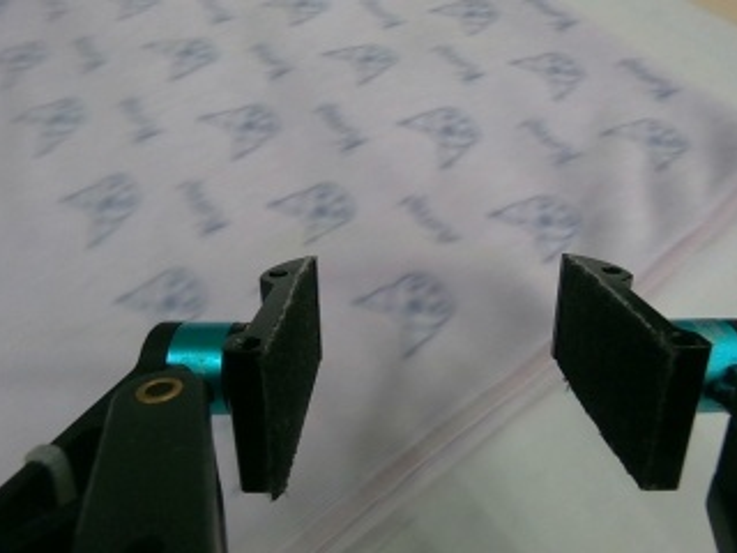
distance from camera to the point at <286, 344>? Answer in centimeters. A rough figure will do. 8 cm
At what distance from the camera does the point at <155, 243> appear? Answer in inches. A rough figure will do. 7 in
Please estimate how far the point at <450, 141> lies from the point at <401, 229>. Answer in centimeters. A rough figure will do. 5 cm
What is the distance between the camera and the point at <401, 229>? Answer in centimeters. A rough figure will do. 18 cm
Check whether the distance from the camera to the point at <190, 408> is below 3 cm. No
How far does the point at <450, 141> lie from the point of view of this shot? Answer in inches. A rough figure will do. 8 in
